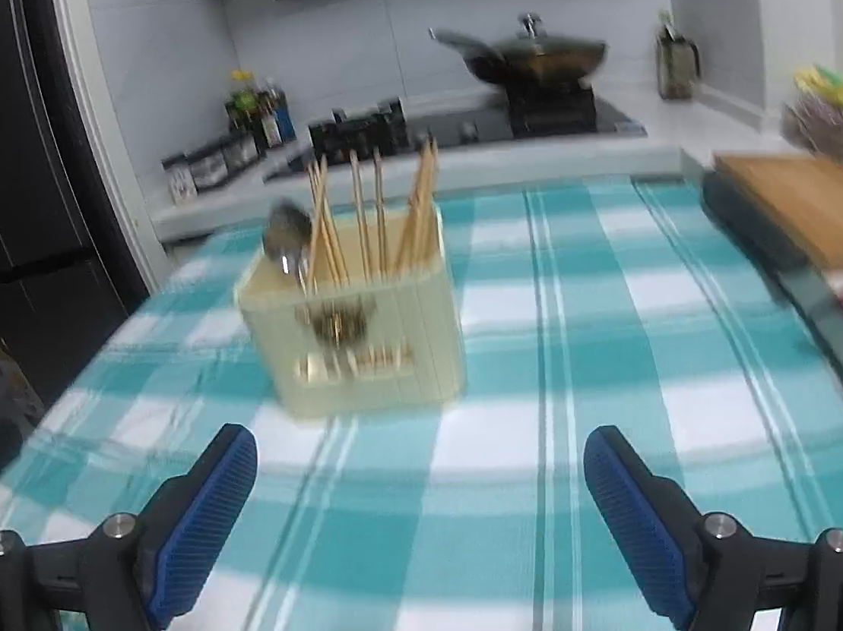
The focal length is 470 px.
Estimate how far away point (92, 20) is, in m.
0.66
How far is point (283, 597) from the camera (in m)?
0.25
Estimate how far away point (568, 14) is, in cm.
104.8
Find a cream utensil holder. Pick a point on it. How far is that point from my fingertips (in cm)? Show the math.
Where the fingertips would meet: at (421, 426), depth ≈ 12.9 cm
Cream utensil holder: at (377, 342), depth ≈ 33.8 cm
Forward = object depth − fingertip depth = 33.8 − 12.9 = 20.9 cm
Right of the fingertips ≈ -3.0 cm
Down from the fingertips ≈ -0.4 cm
Straight-line distance = √(forward² + right² + down²) = √(20.9² + (-3.0)² + (-0.4)²) = 21.1 cm
